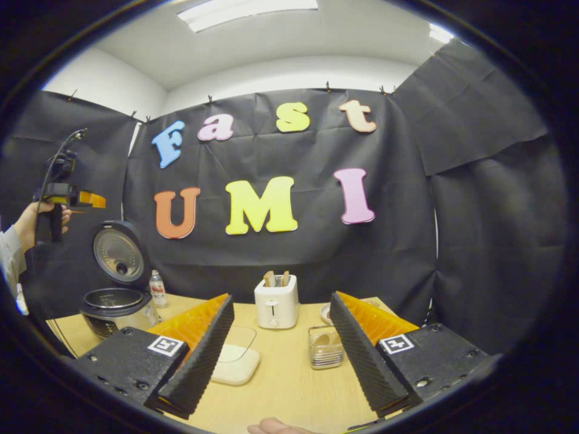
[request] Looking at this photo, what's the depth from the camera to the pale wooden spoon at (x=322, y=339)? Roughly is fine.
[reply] That's 35 centimetres.
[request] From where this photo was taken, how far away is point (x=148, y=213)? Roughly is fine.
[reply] 89 centimetres, roughly.
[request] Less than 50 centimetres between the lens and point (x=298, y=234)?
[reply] no
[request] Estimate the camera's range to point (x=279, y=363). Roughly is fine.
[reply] The camera is 33 centimetres from point (x=279, y=363).
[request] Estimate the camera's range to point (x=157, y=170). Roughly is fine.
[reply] It's about 96 centimetres away.
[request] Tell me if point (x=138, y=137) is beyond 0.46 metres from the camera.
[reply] yes
